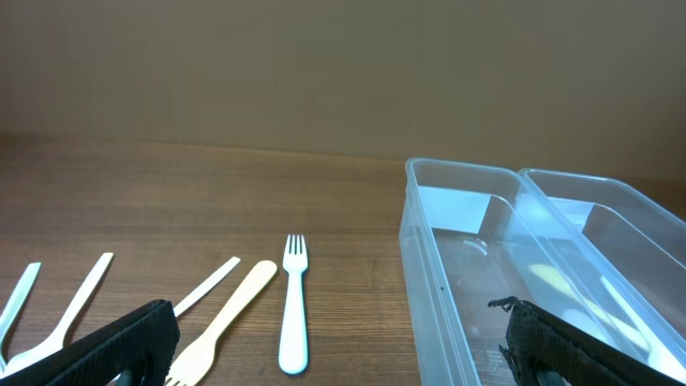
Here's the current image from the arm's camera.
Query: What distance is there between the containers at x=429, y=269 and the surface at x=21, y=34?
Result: The real-world distance between the containers at x=429, y=269 and the surface at x=21, y=34 is approximately 64.2 centimetres.
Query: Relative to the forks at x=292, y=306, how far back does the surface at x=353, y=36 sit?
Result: The camera's distance to the surface at x=353, y=36 is greater than its distance to the forks at x=292, y=306 by 21.1 centimetres.
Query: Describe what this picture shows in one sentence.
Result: Several pale forks and other utensils lie on a brown wood-grain table beside two clear plastic bins, with black gripper fingers at the bottom edge and a plain wall behind.
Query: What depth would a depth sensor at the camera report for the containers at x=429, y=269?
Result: The camera is separated from the containers at x=429, y=269 by 25.0 centimetres.
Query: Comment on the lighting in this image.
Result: Fairly dim, soft indoor lighting
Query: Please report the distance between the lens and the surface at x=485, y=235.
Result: Seen from the camera, the surface at x=485, y=235 lies at a depth of 43.6 centimetres.
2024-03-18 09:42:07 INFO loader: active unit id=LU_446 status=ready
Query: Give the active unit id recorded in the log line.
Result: LU_446
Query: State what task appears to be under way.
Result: Apparently sorting utensils into clear bins
